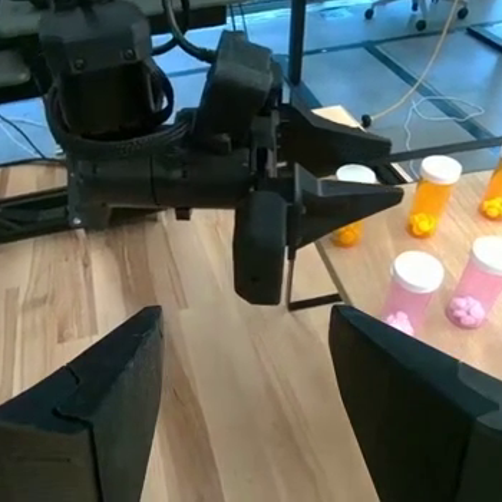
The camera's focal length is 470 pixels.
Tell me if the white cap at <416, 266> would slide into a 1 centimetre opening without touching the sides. No.
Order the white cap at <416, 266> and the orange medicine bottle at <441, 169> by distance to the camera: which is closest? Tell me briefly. Should be the white cap.
